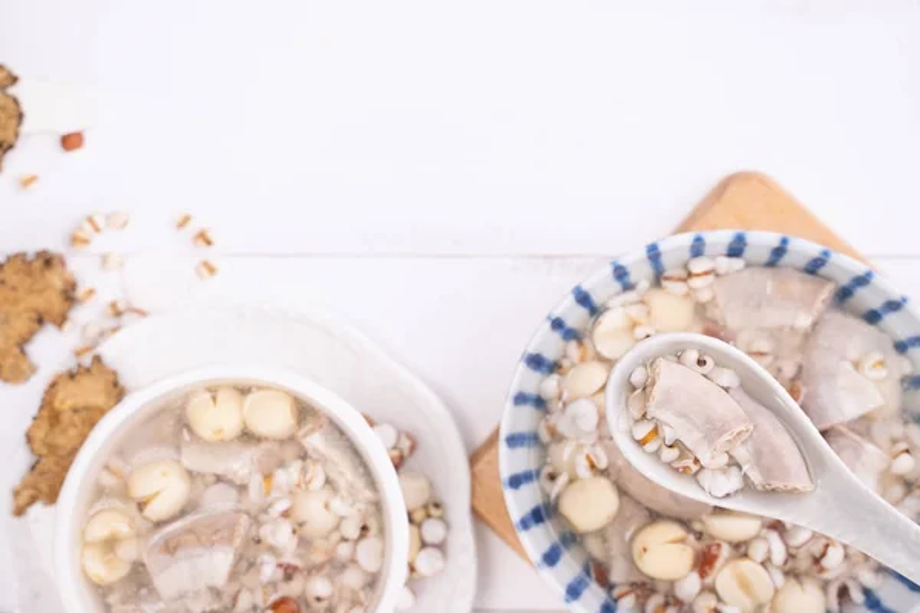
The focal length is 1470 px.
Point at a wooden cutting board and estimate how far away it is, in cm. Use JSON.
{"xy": [707, 215], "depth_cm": 50.9}
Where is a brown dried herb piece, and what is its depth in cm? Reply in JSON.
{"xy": [65, 428], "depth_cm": 51.8}
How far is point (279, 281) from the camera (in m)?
0.533
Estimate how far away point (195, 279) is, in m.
0.534
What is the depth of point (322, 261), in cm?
53.5
